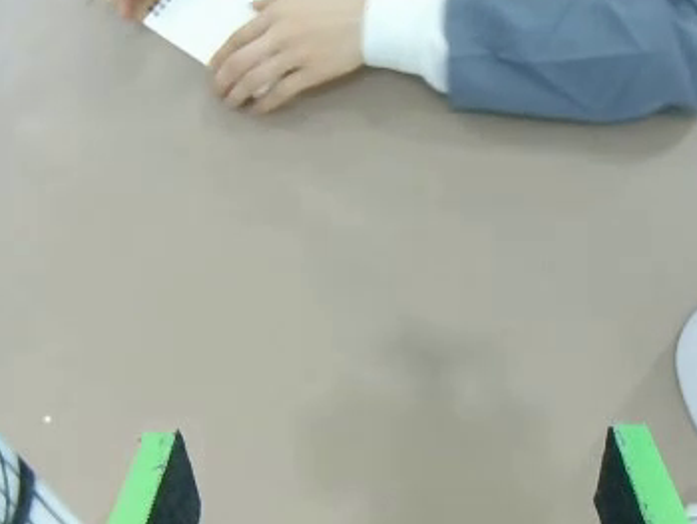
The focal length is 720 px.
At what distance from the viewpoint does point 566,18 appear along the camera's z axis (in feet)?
1.561

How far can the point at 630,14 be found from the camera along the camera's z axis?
1.533 feet

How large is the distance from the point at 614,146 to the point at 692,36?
0.361 feet

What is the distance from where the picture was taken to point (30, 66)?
0.619 meters

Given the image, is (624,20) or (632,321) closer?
(624,20)

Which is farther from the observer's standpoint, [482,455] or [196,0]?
[196,0]

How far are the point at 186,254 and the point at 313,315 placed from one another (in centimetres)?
11.4

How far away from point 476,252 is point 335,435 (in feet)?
0.565

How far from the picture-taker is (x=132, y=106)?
1.953 ft

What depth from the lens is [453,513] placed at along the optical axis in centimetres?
50.3

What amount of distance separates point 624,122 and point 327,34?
0.242 m

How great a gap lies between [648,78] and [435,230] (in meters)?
0.195

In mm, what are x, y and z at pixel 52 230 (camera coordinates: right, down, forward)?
(-253, -27, 584)

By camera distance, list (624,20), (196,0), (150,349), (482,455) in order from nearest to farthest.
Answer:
(624,20)
(482,455)
(150,349)
(196,0)

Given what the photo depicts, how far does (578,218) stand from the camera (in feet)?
1.736

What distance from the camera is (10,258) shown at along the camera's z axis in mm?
585

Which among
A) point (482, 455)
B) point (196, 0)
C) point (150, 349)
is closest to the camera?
point (482, 455)

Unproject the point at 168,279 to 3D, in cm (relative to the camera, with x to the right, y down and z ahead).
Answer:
(-14.3, 1.4, 56.3)

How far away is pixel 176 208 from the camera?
57.3cm

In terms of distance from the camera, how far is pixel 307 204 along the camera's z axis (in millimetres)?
558

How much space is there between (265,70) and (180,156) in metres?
0.108

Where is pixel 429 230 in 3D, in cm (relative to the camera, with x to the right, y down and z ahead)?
(6.0, -2.4, 54.2)

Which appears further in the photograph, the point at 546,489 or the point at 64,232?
the point at 64,232
